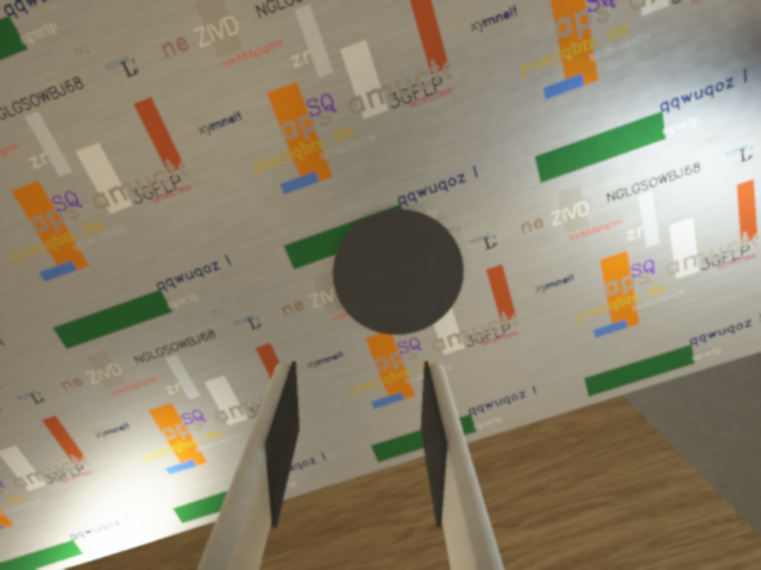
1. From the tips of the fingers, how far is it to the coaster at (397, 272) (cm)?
20.1
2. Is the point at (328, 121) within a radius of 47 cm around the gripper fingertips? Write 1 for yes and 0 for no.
1
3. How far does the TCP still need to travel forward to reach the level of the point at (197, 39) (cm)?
20.1
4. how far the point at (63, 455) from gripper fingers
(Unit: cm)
36.7
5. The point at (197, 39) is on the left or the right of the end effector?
left
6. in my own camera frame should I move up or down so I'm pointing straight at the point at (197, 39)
up
